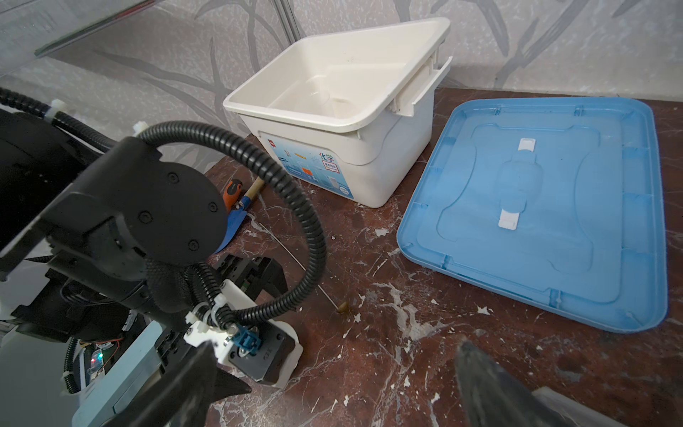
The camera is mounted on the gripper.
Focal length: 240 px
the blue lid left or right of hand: Right.
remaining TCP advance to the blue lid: 20.2cm.
